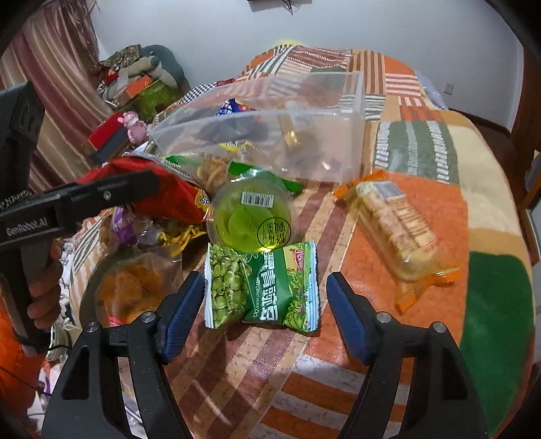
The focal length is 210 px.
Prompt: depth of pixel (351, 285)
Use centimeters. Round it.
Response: 12

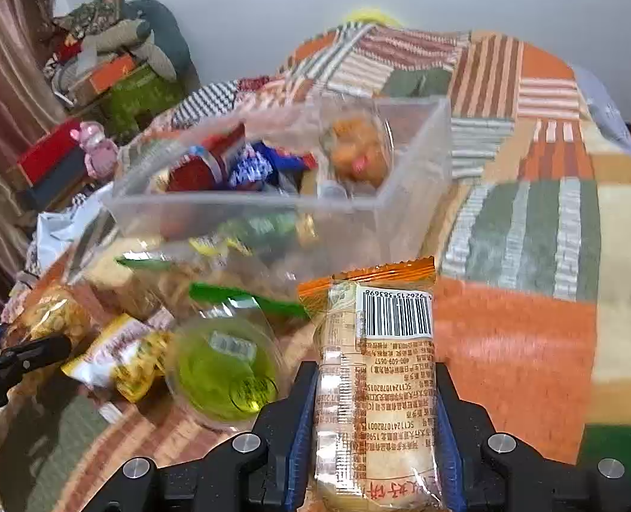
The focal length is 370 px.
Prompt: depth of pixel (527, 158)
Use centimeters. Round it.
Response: 32

